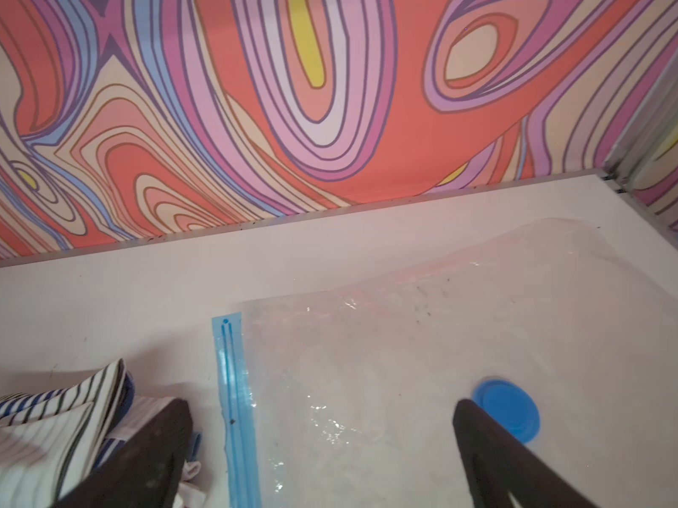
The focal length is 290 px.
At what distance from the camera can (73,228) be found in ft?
1.605

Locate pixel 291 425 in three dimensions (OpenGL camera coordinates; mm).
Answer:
(-51, -167, -295)

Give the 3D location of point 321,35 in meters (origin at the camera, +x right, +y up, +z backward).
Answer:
(-0.022, 0.242, -0.337)

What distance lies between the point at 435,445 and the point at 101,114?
0.552 metres

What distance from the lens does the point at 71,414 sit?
0.234 m

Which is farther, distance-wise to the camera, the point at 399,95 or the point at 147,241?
the point at 147,241

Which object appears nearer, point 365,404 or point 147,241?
point 365,404

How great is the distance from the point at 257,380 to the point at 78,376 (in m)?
0.242

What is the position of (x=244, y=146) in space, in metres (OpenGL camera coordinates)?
(-0.143, 0.151, -0.419)

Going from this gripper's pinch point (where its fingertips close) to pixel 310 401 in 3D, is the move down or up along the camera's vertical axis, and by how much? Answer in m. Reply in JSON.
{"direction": "down", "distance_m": 0.099}

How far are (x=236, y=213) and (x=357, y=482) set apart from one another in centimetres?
40.8

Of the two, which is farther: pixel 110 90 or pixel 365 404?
pixel 110 90

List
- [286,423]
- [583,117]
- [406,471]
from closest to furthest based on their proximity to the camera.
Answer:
[406,471]
[286,423]
[583,117]

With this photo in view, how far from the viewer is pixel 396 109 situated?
0.404m

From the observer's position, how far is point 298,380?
1.062 feet

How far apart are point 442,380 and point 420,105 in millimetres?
331

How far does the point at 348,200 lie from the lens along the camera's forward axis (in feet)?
1.645

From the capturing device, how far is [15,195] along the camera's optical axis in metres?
0.438

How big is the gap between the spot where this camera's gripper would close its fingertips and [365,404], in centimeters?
23.1

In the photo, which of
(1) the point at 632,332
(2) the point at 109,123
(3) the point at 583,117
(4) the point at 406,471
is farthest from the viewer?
(3) the point at 583,117

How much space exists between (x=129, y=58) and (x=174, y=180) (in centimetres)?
16.1

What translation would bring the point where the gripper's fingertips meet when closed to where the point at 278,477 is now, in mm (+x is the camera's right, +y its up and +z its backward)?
(-53, -149, -173)

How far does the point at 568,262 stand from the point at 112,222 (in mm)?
718

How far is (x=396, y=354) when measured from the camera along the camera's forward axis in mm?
333

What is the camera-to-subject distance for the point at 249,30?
0.327 m

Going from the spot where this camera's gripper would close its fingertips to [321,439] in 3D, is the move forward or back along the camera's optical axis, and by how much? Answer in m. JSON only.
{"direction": "forward", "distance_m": 0.191}

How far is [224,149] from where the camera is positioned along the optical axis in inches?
16.56
